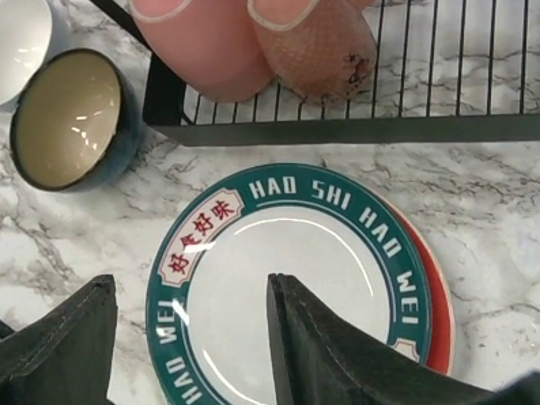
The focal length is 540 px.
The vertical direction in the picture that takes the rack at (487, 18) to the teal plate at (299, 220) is down.
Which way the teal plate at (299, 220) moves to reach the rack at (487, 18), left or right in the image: right.
